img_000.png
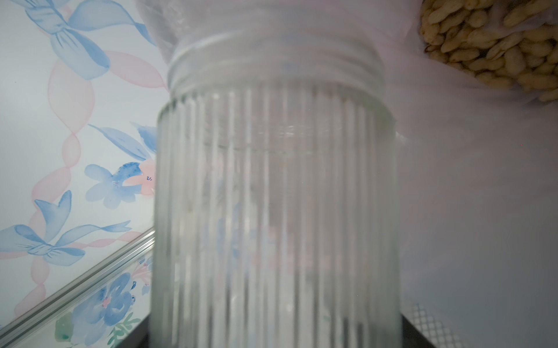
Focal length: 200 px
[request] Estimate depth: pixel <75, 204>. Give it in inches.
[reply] 15.5
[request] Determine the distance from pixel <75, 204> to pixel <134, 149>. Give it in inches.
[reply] 6.1
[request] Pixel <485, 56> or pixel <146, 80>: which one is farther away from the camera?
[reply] pixel <146, 80>
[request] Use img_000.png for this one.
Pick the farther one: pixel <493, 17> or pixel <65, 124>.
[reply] pixel <65, 124>
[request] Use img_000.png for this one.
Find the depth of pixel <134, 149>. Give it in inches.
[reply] 15.7
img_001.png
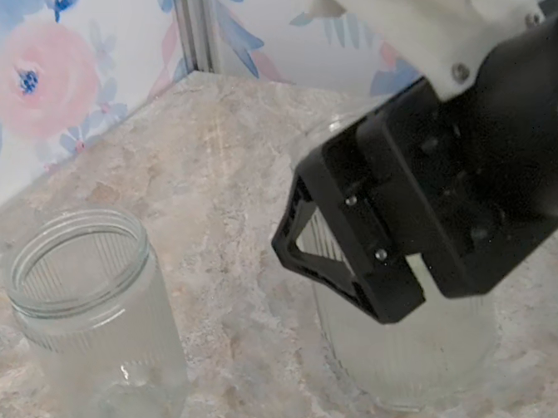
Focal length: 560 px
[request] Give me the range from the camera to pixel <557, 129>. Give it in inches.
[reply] 7.3
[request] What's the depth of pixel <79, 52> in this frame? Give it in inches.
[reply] 25.2
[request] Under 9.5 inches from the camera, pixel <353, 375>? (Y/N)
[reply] N
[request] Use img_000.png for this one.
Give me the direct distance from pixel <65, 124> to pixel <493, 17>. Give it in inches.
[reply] 22.3
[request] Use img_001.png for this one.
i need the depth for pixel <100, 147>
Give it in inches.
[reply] 24.3
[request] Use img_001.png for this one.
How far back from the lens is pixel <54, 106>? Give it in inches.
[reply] 24.6
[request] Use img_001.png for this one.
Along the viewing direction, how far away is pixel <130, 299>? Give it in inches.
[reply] 9.8
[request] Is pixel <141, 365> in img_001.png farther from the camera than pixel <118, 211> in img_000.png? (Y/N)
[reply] N
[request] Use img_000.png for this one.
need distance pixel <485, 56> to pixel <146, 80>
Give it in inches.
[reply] 18.6
